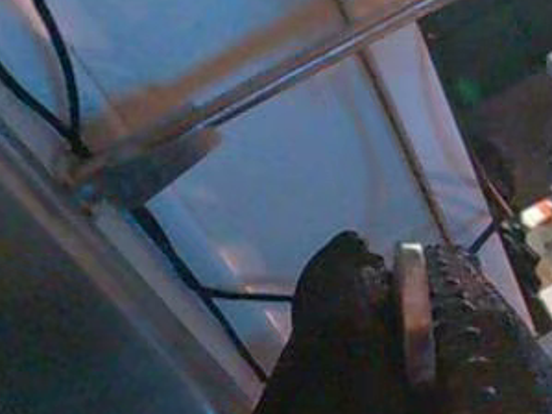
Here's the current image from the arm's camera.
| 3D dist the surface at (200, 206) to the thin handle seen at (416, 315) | 18.5 in |
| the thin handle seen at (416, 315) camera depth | 2.9 in |
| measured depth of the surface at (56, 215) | 16.2 in |
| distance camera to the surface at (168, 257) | 20.8 in |
